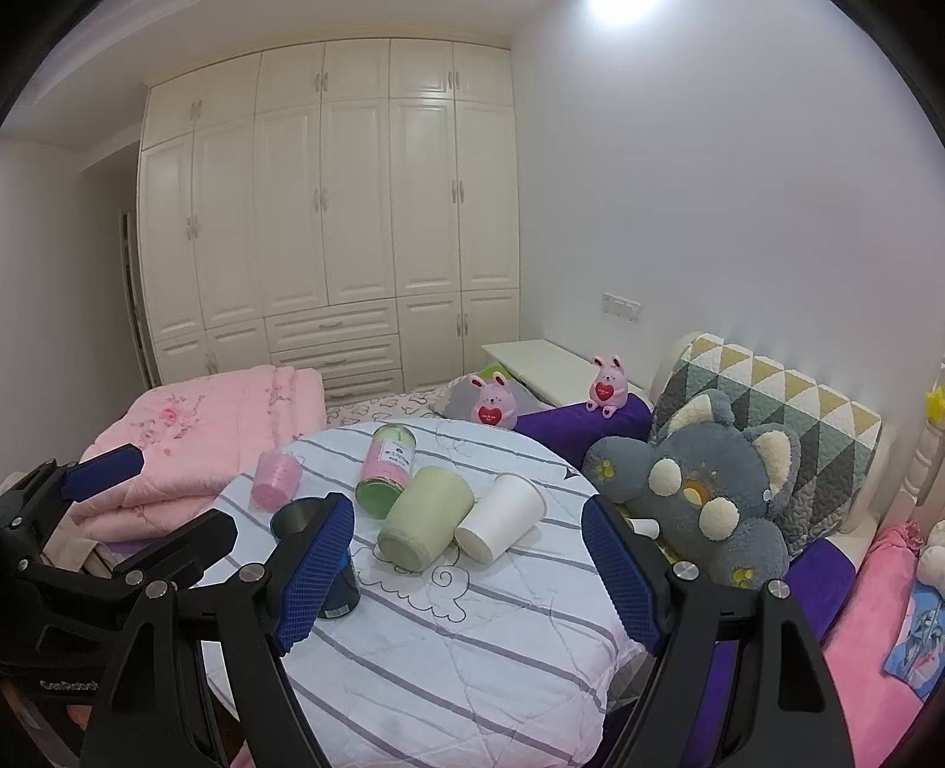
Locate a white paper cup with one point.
(501, 523)
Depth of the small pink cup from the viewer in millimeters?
419 mm
